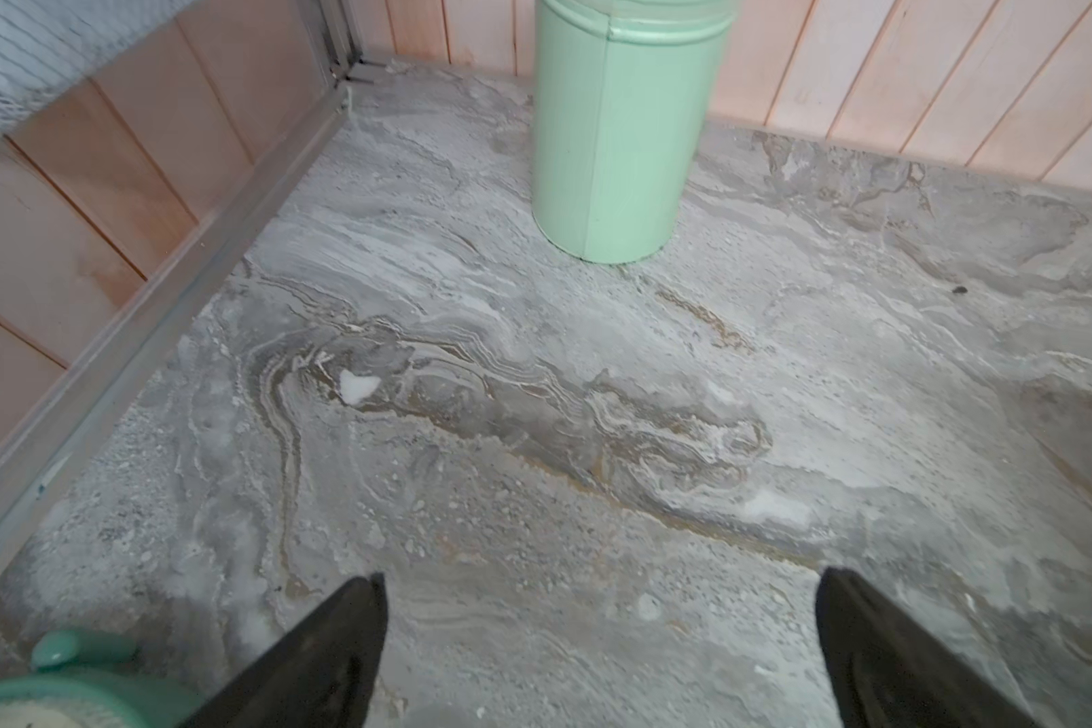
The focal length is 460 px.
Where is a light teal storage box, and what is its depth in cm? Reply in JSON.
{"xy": [628, 36], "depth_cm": 19.5}
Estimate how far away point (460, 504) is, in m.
0.21
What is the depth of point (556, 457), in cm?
23.2
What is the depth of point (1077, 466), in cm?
26.3
